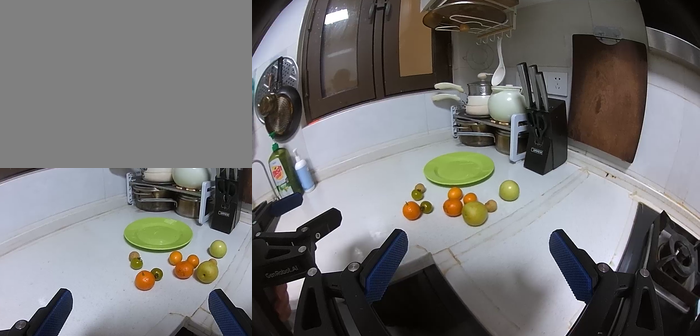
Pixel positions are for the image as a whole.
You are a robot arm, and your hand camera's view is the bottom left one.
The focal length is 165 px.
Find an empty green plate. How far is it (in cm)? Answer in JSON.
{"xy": [157, 234], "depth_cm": 54.4}
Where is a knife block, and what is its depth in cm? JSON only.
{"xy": [226, 210], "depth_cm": 52.1}
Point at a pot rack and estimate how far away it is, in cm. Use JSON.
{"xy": [187, 190], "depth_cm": 57.7}
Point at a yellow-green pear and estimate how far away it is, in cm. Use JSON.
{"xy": [207, 270], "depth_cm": 32.6}
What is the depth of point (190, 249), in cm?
46.4
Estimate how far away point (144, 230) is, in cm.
56.7
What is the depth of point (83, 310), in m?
0.290
